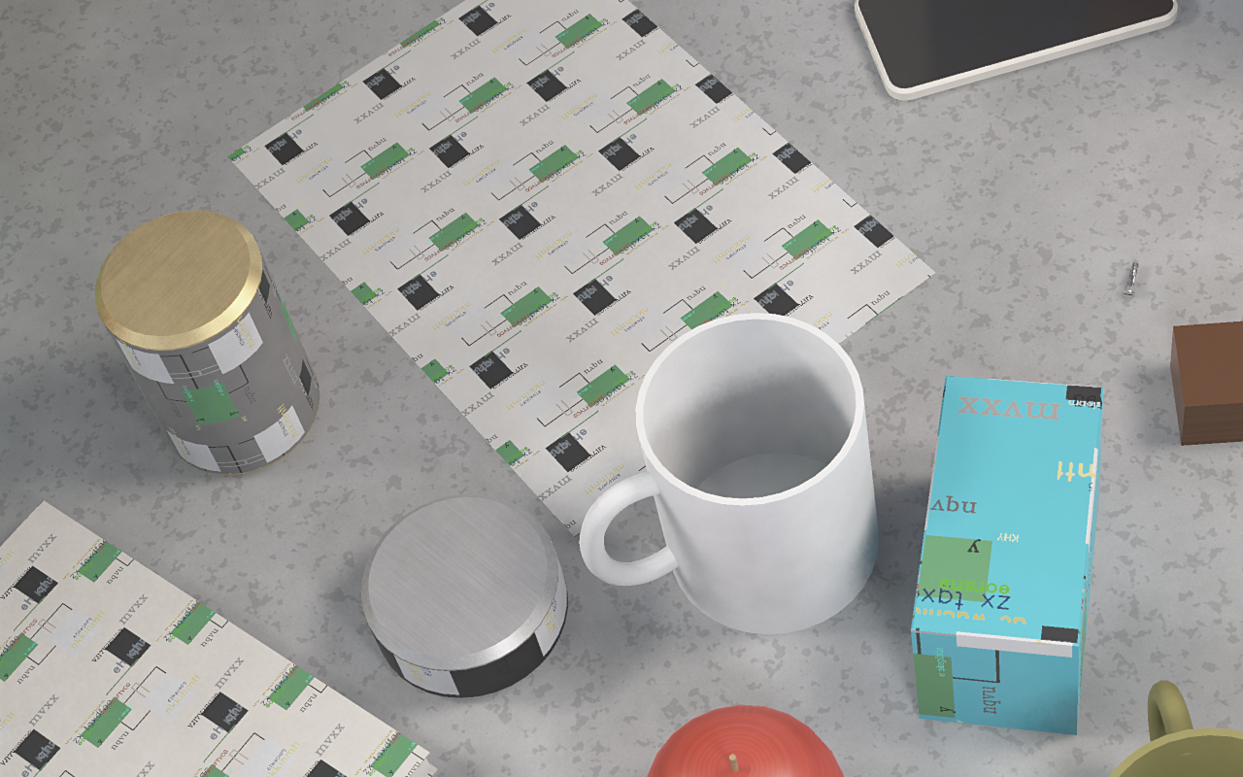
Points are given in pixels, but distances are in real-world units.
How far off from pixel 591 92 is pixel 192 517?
0.294 metres

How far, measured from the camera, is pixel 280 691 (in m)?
1.028

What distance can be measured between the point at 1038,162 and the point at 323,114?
35.9 cm

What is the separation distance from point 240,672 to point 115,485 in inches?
5.29

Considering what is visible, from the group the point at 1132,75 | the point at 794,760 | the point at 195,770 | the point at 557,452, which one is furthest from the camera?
the point at 1132,75

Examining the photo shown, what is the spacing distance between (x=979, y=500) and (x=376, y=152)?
39.8cm

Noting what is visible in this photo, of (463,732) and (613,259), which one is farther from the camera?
(613,259)

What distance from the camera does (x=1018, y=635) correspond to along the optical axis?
924 millimetres

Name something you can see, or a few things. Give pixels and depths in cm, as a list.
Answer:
- can (209, 341): 102.7 cm

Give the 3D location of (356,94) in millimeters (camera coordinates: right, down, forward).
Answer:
(-134, -149, 1232)

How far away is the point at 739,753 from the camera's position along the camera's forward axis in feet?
3.015

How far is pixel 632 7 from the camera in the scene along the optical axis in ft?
4.063

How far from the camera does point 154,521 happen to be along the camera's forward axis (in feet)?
3.629

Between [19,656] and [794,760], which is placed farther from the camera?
[19,656]

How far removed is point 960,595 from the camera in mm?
937

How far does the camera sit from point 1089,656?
1.002m

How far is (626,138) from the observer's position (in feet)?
3.907

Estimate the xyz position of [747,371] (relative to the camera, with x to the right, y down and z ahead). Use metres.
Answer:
(0.053, -0.007, 1.020)
